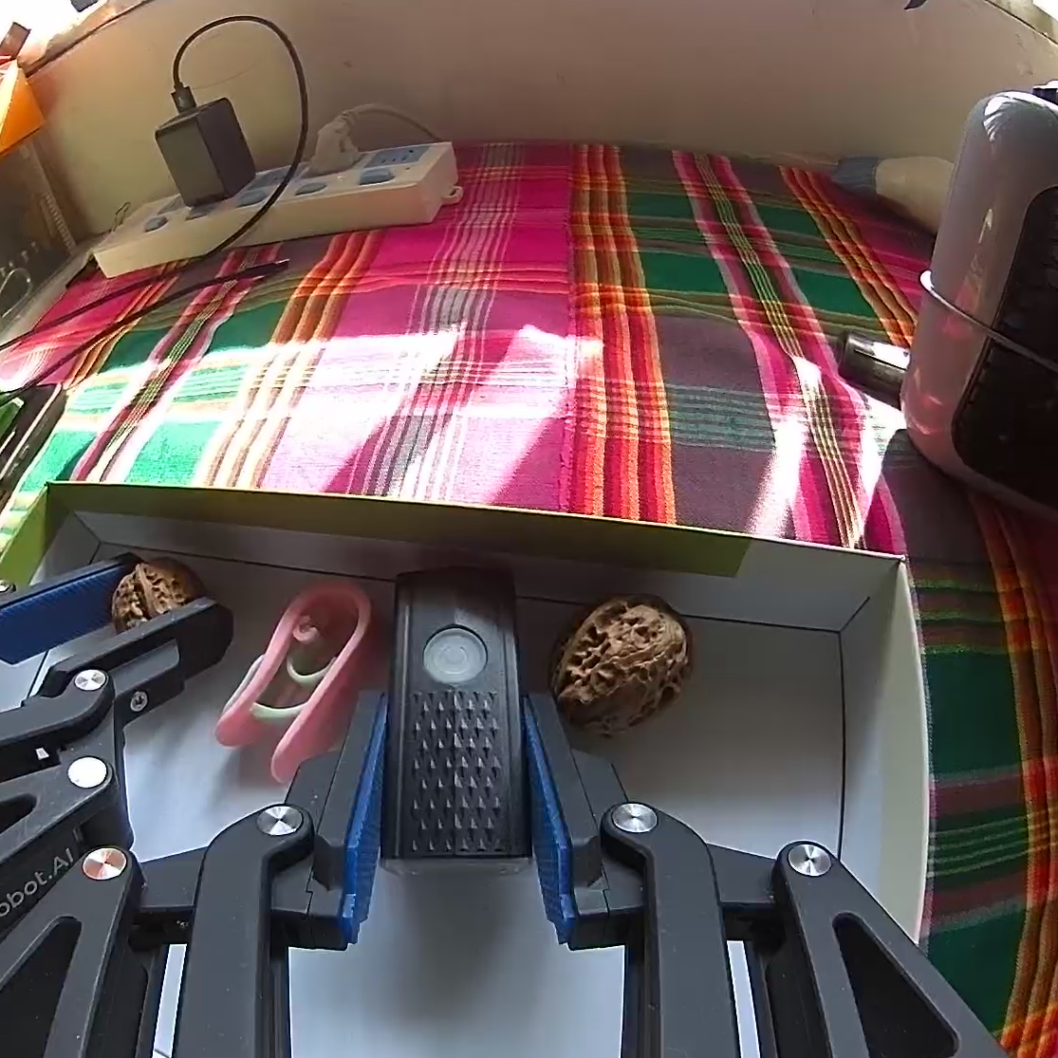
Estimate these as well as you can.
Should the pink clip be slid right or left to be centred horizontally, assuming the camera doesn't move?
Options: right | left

right

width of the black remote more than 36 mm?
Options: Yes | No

No

